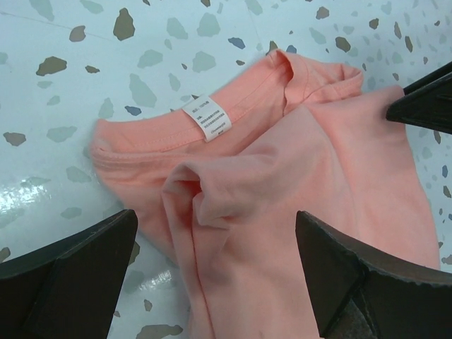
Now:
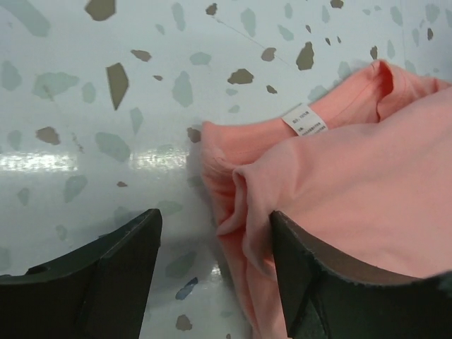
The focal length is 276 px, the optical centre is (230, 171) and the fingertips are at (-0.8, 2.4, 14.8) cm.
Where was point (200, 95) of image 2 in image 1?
[8, 97]
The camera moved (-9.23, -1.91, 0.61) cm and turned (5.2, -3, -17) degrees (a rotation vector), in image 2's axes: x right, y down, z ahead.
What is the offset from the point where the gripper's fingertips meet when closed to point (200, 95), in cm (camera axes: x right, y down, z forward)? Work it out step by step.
In image 1: (8, 97)
Lens distortion: small
Corrected for the turn = (8, 97) rotated by (-5.2, 3, 17) degrees = (62, 70)
Shift in x = 62 - 200 = -138 px
Pixels from centre = 62 - 230 = -168 px
Depth = (focal length * move right - pixels from centre * move ahead) / shift = (276 * (-9.23) - (-168) * 0.61) / (-138) = (-2547.48 - (-102.48)) / (-138) = -2445 / (-138) = 17.7 cm
Right of the camera = (x - centre x) * depth / focal length = (200 - 230) * 17.7 / 276 = -1.9 cm
Down from the camera = (y - centre y) * depth / focal length = (95 - 171) * 17.7 / 276 = -4.9 cm
Offset = (right, down, depth) - fingertips = (-1.9, -4.9, 17.7) - (-0.8, 2.4, 14.8) = (-1.1, -7.3, 2.9) cm
Is that point where the fingertips would close? no
